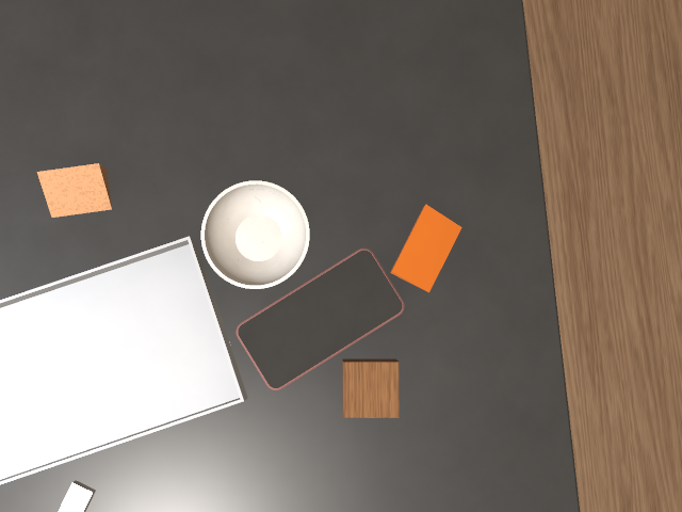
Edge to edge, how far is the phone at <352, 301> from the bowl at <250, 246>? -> 0.8 in
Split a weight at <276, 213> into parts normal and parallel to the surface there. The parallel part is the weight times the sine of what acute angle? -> 33 deg
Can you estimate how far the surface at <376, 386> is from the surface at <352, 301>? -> 3.6 in
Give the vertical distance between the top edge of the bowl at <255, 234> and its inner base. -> 1.5 in
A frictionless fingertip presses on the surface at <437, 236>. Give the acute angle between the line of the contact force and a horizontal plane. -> 54 deg
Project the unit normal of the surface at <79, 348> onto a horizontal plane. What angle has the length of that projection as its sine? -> 0 deg
